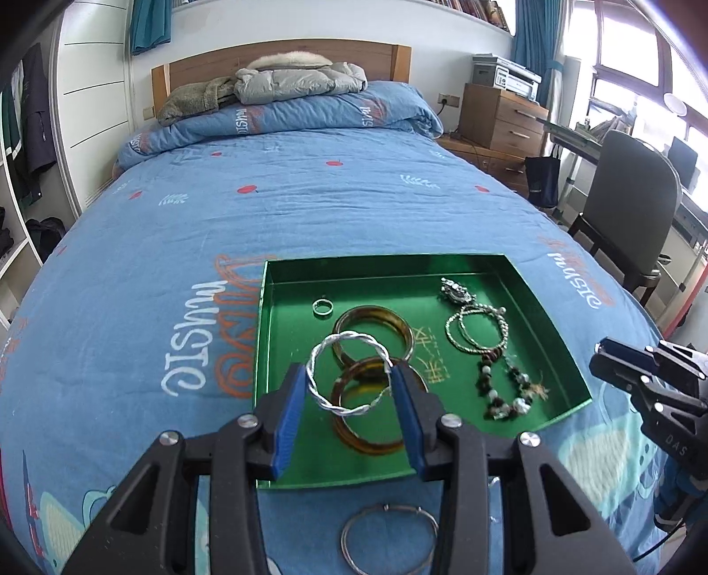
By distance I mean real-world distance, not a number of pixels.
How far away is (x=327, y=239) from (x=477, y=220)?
29.5cm

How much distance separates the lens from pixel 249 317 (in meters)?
0.266

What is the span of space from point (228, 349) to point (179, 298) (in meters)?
0.109

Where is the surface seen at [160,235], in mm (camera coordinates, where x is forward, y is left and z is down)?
(379, 328, -107)

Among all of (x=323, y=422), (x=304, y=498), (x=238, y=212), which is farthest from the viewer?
(x=238, y=212)

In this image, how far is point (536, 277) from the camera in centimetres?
34.7

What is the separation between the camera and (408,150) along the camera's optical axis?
0.827 m

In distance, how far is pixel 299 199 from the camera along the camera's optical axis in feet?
1.540

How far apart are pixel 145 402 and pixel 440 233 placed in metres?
0.450

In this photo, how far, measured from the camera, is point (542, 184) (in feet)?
4.214

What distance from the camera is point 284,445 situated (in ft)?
0.247

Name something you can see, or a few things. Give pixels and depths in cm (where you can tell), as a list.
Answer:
- green tray (283, 336): 25.2 cm
- tiny ring (314, 308)
- twisted silver bangle (354, 412)
- wooden nightstand (500, 115): 119.0 cm
- grey chair (633, 199)
- blue cartoon bedspread (177, 248): 35.1 cm

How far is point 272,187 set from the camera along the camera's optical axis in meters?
0.510

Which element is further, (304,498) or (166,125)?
(166,125)

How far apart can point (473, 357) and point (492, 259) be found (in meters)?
0.148

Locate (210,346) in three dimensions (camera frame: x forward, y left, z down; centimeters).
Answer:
(23.7, 13.6, 4.7)

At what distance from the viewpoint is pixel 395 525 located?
0.467 feet

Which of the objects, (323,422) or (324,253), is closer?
(323,422)
